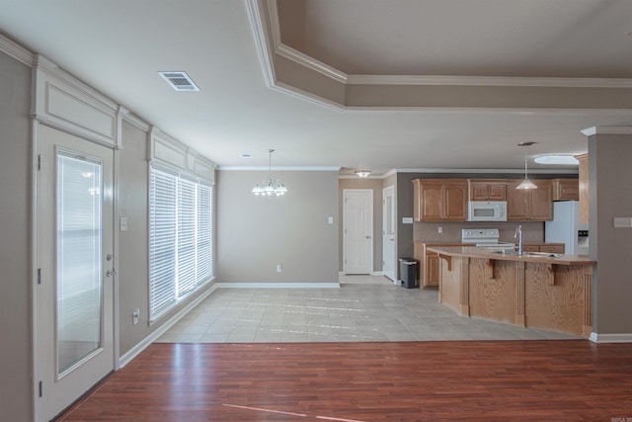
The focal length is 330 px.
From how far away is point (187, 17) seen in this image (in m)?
1.64

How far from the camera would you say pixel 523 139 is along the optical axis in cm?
421

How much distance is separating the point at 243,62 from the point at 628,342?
197 inches

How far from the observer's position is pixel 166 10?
62.4 inches

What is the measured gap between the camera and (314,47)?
257cm

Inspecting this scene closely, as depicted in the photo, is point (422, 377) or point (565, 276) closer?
point (422, 377)

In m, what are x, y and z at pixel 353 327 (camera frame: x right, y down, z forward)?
(0.48, 1.50, 4.20)

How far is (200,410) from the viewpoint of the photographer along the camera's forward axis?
2.45 meters

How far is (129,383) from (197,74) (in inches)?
103

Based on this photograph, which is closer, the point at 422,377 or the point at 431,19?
the point at 431,19

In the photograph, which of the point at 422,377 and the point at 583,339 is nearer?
the point at 422,377

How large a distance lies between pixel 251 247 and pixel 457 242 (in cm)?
424

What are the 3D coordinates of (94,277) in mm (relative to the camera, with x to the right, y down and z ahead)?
(-1859, 555, 2742)

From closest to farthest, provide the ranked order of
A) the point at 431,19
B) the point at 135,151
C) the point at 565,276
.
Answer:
the point at 431,19
the point at 135,151
the point at 565,276

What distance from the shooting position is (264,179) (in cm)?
661

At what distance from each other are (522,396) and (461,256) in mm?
2248

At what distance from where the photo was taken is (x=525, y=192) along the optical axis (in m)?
6.58

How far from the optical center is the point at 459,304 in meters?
4.78

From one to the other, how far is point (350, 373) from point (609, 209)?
11.4 feet

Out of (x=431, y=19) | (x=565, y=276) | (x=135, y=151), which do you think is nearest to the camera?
(x=431, y=19)

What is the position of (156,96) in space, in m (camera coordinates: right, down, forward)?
(-1.34, -0.96, 2.75)

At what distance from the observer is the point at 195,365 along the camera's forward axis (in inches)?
125

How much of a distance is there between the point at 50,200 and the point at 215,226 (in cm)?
428
